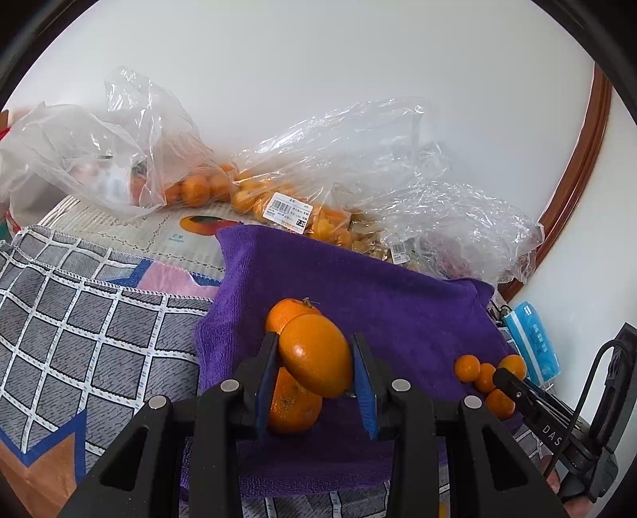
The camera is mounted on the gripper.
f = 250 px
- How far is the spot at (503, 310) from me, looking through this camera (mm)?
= 384
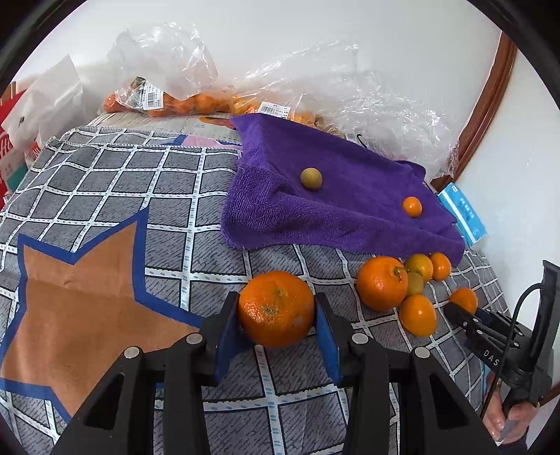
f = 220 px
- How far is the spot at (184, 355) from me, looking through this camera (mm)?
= 64
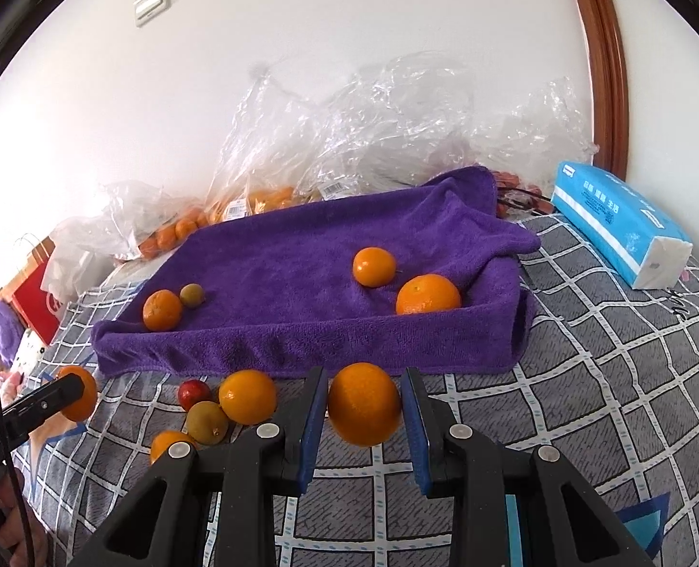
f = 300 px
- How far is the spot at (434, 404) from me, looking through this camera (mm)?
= 93
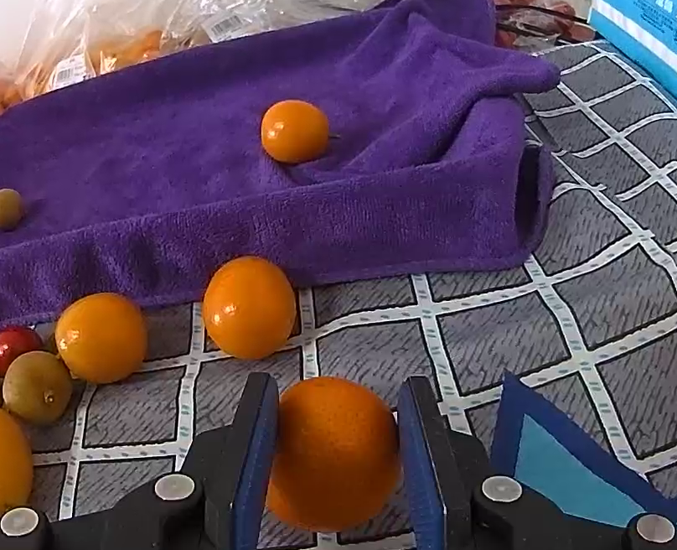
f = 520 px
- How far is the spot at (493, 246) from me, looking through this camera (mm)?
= 178
